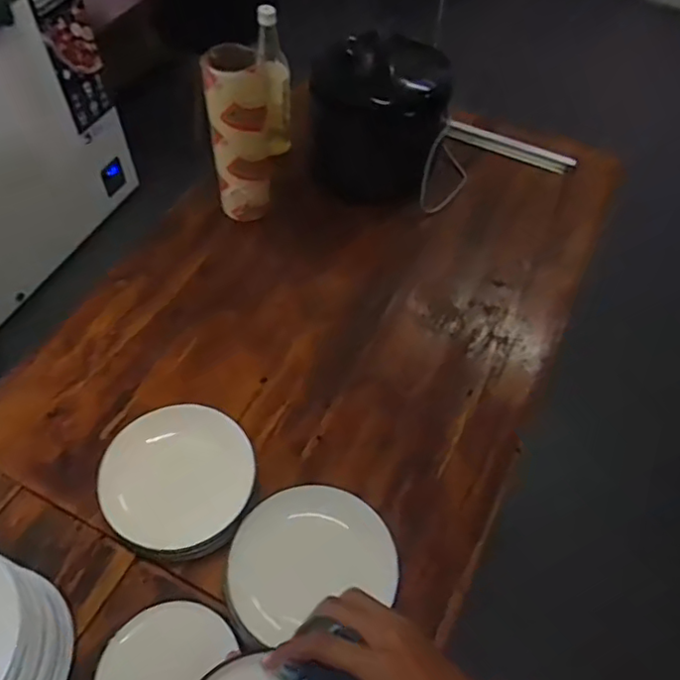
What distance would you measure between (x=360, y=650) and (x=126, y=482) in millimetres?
466

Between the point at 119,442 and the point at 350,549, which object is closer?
the point at 350,549

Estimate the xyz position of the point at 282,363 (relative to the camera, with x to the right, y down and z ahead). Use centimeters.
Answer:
(-9.5, 3.8, 100.0)

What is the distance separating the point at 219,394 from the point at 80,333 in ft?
0.92

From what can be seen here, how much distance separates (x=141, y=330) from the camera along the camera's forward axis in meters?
1.01

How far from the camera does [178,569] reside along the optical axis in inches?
32.12

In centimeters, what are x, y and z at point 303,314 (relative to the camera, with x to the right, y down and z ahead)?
(-6.3, -4.4, 105.5)

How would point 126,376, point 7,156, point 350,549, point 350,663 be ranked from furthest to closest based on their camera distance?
point 7,156, point 126,376, point 350,549, point 350,663

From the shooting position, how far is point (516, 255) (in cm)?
116.5

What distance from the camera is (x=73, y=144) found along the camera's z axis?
1822 millimetres

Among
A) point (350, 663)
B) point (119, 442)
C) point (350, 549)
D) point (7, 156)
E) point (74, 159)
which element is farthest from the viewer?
point (74, 159)

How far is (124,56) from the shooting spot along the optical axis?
2275 millimetres

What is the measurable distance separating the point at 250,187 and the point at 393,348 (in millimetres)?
394

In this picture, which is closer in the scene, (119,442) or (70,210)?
(119,442)

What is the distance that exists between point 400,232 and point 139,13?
163.0cm

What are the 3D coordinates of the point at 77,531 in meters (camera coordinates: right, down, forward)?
(-0.360, 0.264, 0.836)

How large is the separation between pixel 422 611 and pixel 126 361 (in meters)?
0.58

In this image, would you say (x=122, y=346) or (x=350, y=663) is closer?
(x=350, y=663)

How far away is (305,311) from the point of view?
3.463 ft

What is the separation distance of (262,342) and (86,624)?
1.586 feet

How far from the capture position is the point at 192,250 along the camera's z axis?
1.11 metres

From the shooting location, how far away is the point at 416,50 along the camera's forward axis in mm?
1070

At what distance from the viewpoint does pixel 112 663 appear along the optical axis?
691 millimetres
